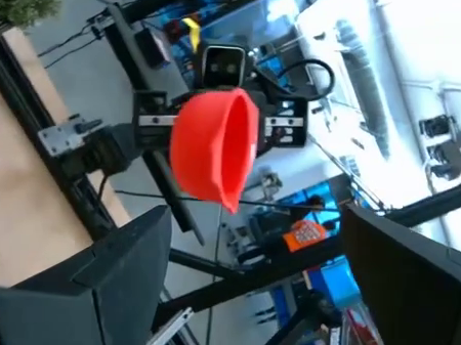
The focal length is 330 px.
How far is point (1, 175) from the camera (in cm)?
49.9
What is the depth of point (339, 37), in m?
3.99
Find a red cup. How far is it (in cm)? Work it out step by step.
Location: (214, 137)
Edge pixels: (195, 197), (231, 90)
Size in pixels = √((231 - 195)² + (197 - 90)²) = 113 px
Real size ≈ 5.4 cm
Distance from the camera = focal length × real size / size in pixels = 330 × 5.4 / 113 = 15.8 cm
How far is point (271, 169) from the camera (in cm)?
504.6
